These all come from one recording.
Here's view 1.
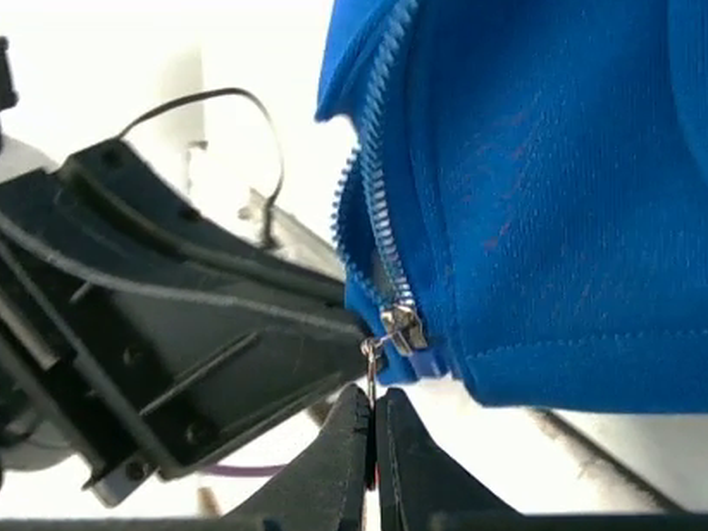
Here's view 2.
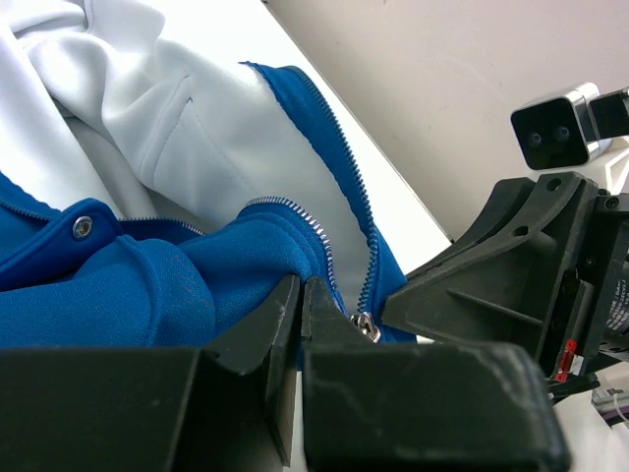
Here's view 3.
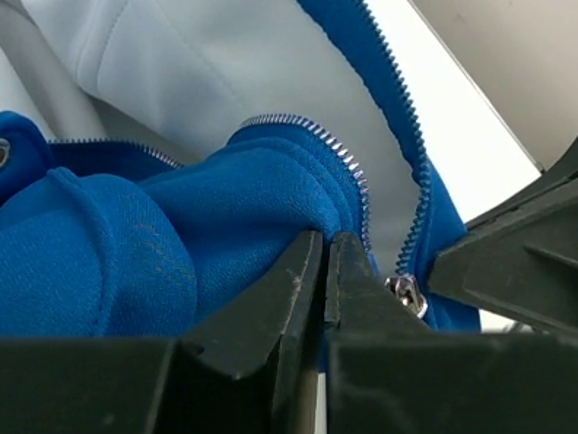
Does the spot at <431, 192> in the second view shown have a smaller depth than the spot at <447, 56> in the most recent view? no
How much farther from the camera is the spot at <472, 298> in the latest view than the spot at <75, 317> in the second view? 1.3 inches
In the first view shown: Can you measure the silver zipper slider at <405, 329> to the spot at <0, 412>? 7.0 inches
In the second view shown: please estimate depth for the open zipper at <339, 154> 7.1 inches
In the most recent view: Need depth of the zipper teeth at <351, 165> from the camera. 6.9 inches
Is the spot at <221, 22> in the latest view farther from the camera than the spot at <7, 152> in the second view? no
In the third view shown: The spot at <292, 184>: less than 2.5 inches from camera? no
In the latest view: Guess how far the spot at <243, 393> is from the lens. 1.9 inches
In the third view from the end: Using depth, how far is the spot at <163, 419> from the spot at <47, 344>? 1.6 inches
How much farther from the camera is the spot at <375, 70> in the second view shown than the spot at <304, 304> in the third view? 25.4 inches
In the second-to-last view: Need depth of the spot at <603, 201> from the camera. 7.4 inches
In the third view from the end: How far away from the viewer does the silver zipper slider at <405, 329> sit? 5.9 inches
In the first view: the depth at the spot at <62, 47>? 26.7 inches
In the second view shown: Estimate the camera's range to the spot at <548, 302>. 7.1 inches
